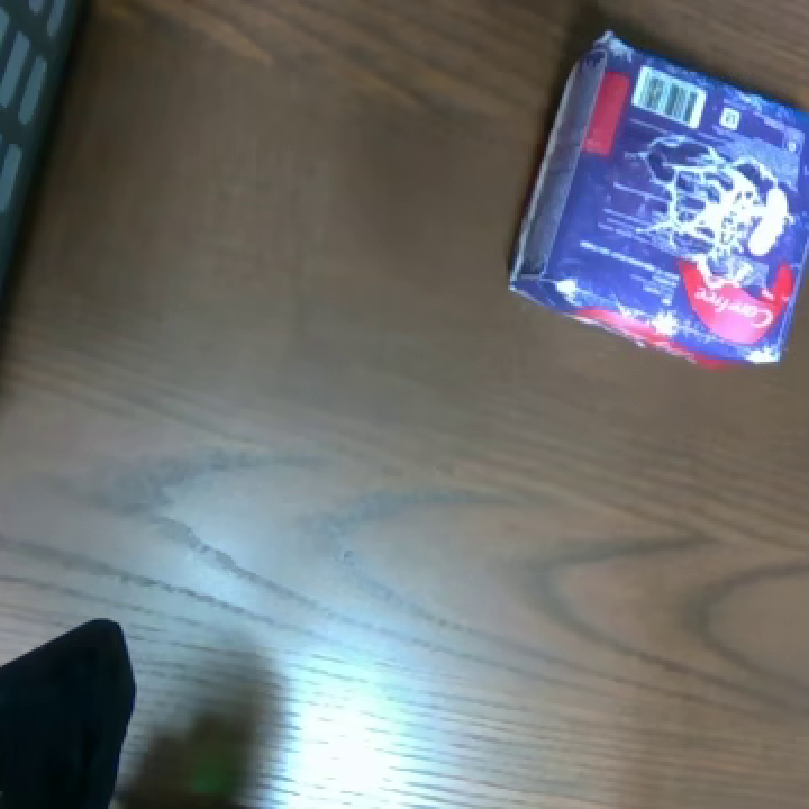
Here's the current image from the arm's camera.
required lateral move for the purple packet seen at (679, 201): right
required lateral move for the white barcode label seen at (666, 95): right
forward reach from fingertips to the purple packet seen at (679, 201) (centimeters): 26.5
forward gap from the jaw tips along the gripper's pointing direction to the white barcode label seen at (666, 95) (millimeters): 284
